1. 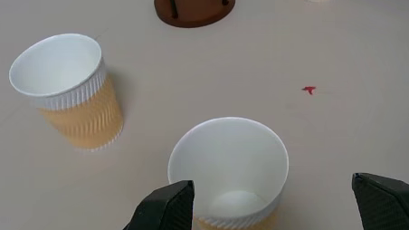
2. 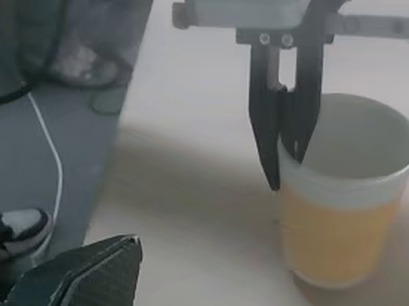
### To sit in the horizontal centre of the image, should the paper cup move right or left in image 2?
Left

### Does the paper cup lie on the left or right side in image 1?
Left

